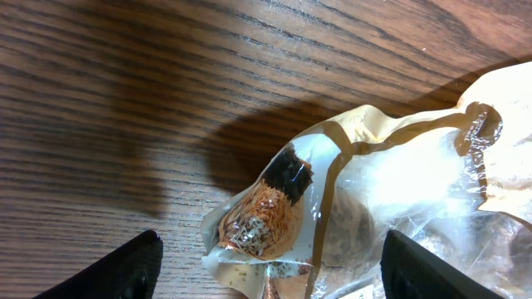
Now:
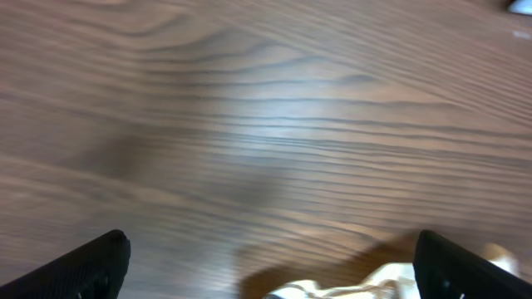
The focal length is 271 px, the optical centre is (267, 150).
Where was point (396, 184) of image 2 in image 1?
out of view
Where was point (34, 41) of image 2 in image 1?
out of view
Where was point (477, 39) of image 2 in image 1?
out of view
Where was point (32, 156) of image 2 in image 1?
out of view
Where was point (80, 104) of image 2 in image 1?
out of view
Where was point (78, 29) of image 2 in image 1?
out of view
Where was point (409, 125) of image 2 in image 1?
out of view
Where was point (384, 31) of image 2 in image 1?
out of view
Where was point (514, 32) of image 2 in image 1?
out of view
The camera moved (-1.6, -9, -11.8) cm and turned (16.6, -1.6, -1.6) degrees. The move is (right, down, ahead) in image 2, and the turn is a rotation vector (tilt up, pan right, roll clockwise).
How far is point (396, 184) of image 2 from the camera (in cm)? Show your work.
Match in image 1: out of view, so can't triangulate
Depth ≈ 22.3 cm
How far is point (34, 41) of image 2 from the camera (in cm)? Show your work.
Match in image 1: out of view, so can't triangulate
Depth ≈ 16.9 cm
